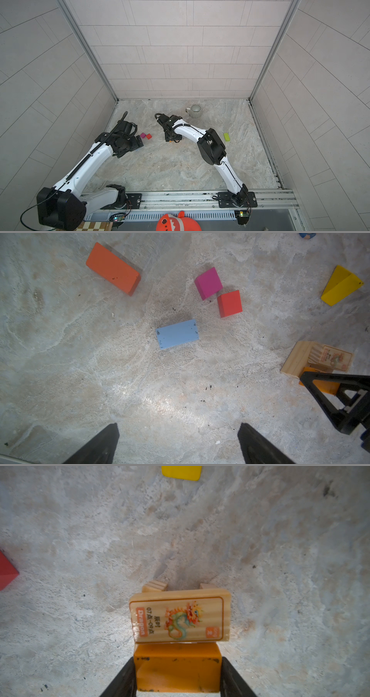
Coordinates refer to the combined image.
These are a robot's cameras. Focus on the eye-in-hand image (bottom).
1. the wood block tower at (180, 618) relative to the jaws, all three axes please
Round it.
right 0 centimetres, up 4 centimetres, forward 0 centimetres
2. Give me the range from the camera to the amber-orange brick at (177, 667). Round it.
about 8 centimetres
